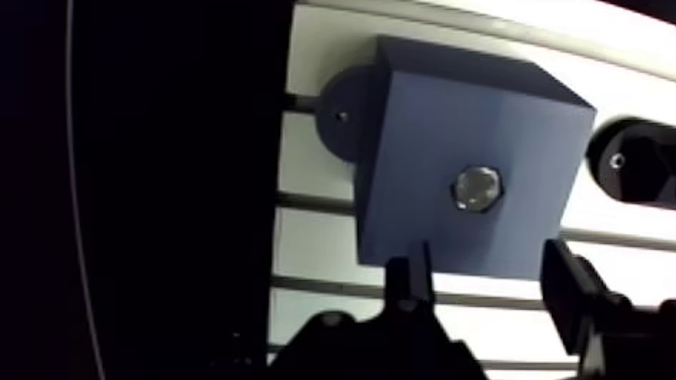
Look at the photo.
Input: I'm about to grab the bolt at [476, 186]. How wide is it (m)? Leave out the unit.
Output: 0.018
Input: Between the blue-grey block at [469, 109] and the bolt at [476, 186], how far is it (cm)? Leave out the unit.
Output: 2.9
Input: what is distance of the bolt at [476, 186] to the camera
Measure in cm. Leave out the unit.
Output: 19.3
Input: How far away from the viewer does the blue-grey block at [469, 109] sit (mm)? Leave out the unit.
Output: 179
